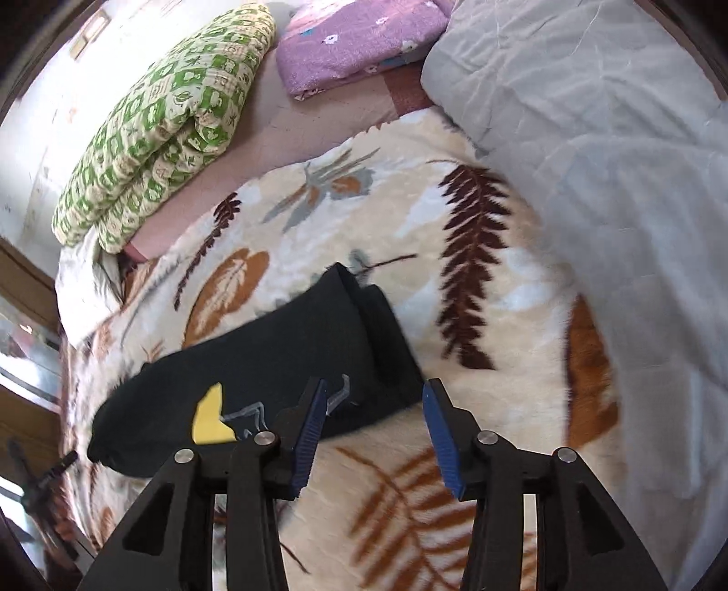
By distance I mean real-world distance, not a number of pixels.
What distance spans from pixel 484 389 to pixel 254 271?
272 millimetres

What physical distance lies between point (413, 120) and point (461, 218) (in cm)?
21.9

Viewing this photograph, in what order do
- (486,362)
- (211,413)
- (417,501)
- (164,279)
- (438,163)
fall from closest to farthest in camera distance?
(417,501) → (486,362) → (211,413) → (438,163) → (164,279)

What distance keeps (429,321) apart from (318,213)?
0.634 feet

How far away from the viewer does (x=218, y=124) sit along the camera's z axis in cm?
25.5

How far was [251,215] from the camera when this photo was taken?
379mm

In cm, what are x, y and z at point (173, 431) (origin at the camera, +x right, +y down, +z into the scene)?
(-21.9, 13.1, 23.2)

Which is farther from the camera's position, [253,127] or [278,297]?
[253,127]

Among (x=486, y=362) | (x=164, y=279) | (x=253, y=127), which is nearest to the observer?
(x=486, y=362)

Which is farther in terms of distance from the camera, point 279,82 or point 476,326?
point 279,82

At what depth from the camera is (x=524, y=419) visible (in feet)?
0.477

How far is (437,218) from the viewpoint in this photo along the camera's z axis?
238 millimetres

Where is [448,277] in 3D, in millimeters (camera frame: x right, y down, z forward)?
(60, -28, 210)

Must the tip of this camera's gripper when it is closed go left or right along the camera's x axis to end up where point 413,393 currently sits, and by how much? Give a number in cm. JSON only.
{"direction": "right", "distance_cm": 2.6}

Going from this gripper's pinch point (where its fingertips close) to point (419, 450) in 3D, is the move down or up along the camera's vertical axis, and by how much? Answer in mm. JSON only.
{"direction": "down", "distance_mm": 50}

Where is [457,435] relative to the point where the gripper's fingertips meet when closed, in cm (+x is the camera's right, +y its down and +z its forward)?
(2.6, 0.2, -4.9)

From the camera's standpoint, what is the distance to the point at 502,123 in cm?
16.6

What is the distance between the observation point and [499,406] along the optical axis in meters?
0.156

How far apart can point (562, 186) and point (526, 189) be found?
0.058 meters

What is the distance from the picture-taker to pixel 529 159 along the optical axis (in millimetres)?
151

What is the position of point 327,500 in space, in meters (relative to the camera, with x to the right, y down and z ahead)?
(-0.031, 0.132, 0.164)

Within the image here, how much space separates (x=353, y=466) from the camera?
0.170 metres

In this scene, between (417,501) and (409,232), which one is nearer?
(417,501)

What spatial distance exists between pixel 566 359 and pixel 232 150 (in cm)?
51.3

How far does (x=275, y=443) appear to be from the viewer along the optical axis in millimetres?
74

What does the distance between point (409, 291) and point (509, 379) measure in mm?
101

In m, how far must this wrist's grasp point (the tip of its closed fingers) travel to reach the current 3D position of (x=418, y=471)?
0.073
